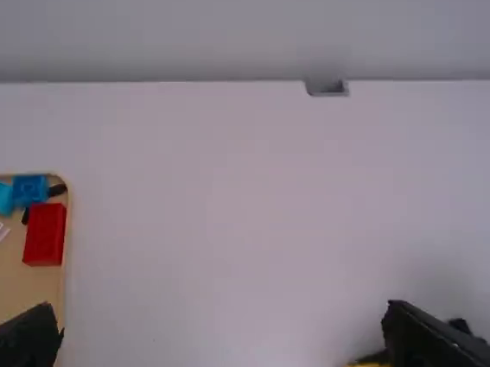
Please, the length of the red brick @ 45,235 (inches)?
2.6 in, roughly.
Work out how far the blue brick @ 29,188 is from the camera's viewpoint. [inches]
Somewhere near 14.6 in.
